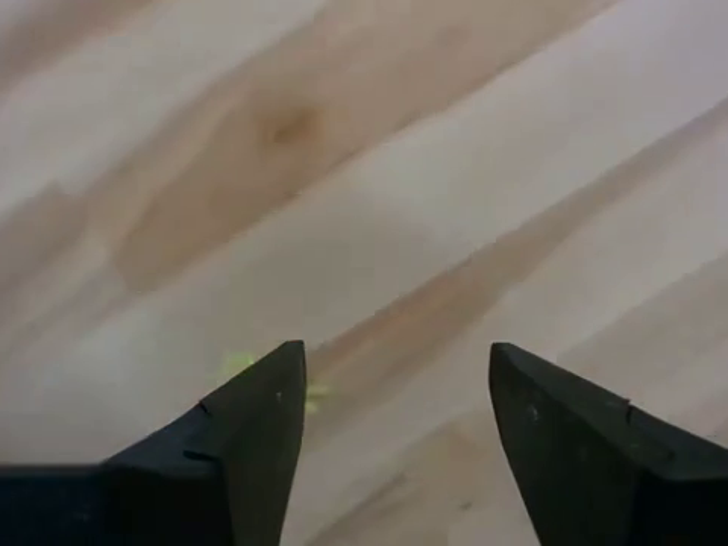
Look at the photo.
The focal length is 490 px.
<question>The spot at pixel (375, 141) is how far from the camera?
[A] 5.9in [B] 2.8in</question>
<answer>A</answer>
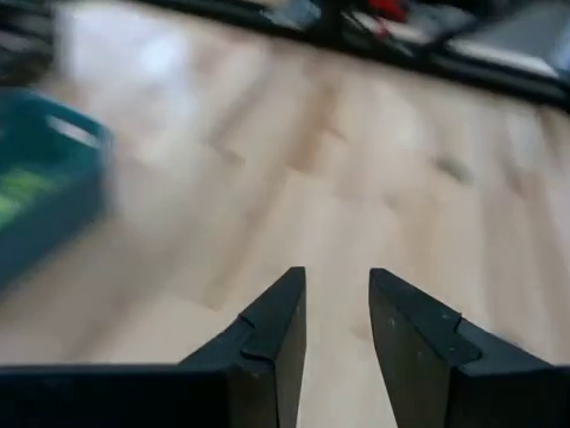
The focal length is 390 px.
<question>The spot at pixel (261, 301) is how far from the camera?
[A] 6.6in [B] 3.2in</question>
<answer>B</answer>
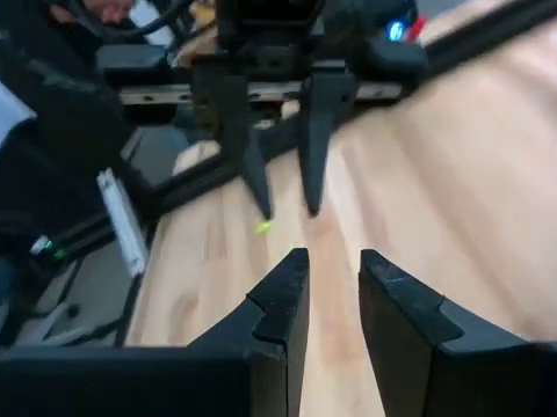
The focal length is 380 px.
<question>The spot at pixel (511, 24) is how far from the camera?
[A] 9.3in [B] 17.9in</question>
<answer>B</answer>
